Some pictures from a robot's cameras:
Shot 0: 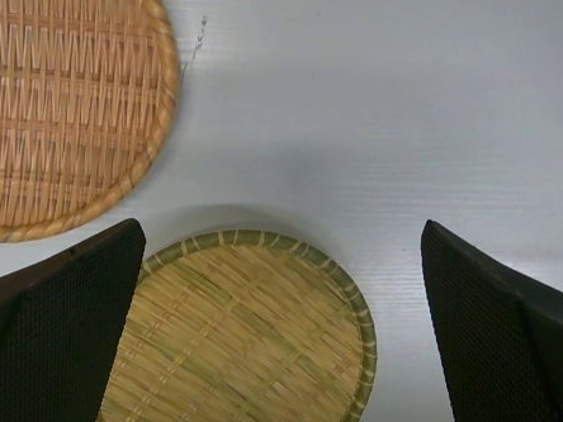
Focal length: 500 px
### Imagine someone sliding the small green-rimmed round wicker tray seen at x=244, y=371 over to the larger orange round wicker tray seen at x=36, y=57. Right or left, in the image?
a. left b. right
a

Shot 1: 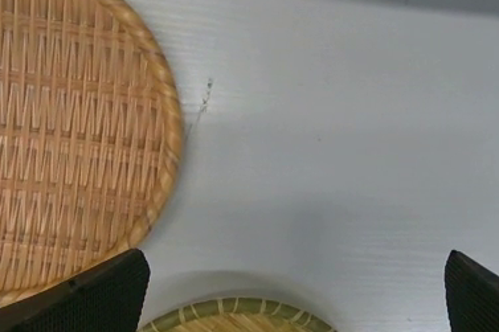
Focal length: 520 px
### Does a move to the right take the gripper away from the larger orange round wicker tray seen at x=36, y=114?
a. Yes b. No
a

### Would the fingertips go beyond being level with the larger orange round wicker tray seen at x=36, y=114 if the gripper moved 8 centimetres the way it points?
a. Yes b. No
b

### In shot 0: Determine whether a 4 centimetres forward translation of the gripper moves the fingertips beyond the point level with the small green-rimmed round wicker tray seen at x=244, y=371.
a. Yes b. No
a

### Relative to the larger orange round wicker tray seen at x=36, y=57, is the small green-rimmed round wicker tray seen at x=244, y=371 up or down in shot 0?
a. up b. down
b

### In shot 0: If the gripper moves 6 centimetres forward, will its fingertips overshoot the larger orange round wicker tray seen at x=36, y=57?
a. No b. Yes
a

